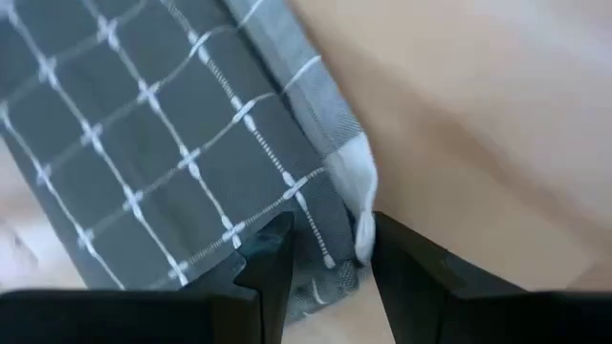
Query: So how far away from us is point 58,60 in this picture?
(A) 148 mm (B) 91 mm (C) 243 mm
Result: (A)
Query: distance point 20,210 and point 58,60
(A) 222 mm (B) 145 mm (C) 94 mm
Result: (B)
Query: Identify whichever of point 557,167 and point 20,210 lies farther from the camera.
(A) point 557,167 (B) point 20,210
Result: (B)
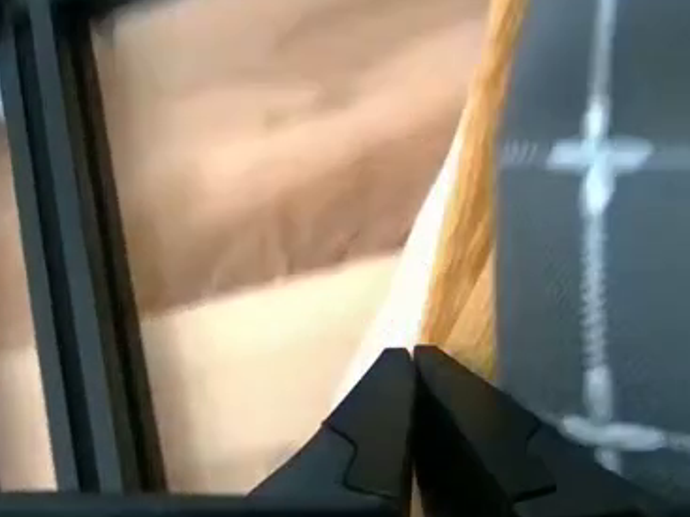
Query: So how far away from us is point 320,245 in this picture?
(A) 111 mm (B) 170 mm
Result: (B)
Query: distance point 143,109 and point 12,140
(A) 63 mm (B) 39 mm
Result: (B)
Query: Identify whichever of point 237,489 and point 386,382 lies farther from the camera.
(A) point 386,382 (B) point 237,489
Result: (B)
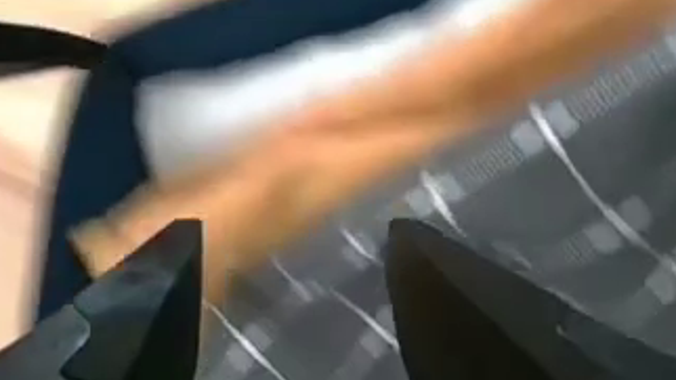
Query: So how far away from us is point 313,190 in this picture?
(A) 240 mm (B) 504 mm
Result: (A)
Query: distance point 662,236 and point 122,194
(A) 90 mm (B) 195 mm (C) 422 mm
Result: (B)
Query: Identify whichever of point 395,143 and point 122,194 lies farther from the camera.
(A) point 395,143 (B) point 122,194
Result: (B)
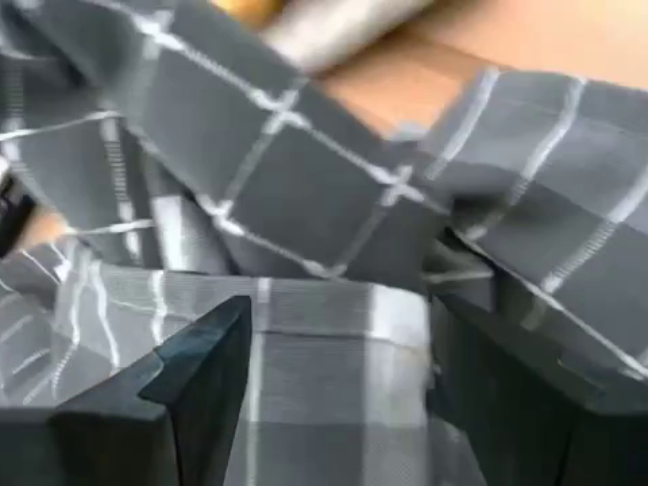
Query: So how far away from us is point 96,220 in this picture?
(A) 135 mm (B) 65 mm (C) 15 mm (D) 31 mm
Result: (A)
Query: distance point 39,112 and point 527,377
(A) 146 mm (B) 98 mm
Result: (A)
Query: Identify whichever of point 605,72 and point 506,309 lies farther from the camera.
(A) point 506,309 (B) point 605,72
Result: (B)
